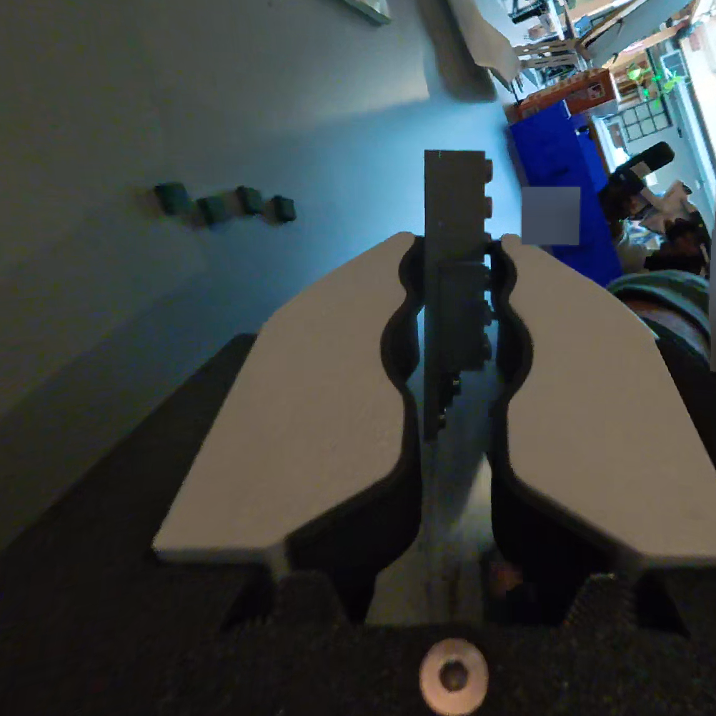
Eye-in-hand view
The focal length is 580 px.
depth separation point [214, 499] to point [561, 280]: 2.7 centimetres
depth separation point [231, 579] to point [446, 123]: 35.7 centimetres
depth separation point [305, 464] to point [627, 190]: 72.0 centimetres
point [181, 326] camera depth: 16.1 centimetres
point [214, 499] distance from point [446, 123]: 41.2 centimetres
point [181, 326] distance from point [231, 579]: 10.4 centimetres
